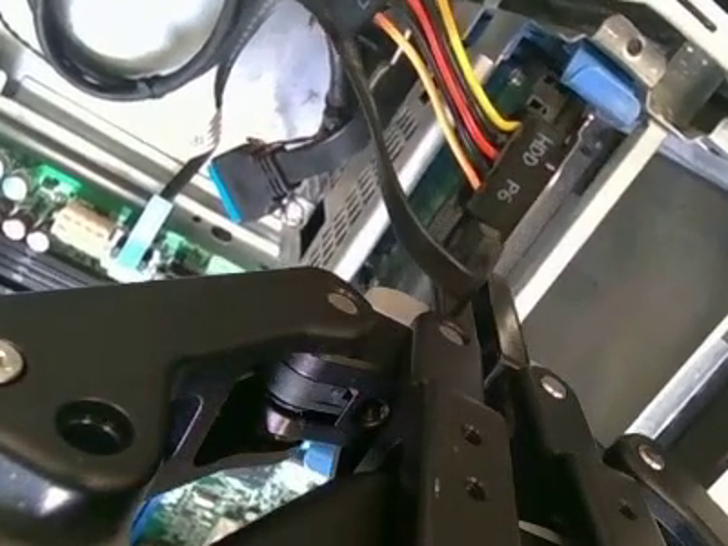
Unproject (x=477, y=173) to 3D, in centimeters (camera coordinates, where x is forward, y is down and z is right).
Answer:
(15.1, -2.1, 2.4)

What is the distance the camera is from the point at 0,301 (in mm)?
81

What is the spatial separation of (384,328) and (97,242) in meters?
0.202

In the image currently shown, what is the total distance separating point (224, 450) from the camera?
104mm

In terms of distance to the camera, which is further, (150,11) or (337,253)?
(150,11)

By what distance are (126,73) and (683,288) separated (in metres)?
0.220

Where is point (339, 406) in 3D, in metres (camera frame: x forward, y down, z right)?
(0.111, 0.021, -0.004)

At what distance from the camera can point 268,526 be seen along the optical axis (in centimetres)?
7.4

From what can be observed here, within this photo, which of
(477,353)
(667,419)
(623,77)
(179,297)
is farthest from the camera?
(667,419)

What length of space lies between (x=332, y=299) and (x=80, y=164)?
21.7 centimetres

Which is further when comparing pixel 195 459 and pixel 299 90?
pixel 299 90

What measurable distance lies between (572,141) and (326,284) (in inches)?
2.73

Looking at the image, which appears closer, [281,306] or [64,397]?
[64,397]

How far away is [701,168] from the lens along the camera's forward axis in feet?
0.599

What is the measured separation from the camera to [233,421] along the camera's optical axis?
0.347 feet

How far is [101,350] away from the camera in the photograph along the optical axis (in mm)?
81

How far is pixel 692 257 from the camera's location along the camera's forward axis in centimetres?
20.2

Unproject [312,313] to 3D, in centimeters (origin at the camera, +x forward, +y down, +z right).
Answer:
(10.8, 0.6, -0.7)

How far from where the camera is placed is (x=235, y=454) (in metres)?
0.106

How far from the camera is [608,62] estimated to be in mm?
144

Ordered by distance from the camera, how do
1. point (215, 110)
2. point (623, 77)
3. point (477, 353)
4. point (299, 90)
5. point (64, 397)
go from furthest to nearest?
1. point (299, 90)
2. point (215, 110)
3. point (623, 77)
4. point (477, 353)
5. point (64, 397)

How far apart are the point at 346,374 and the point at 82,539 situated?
0.048 m
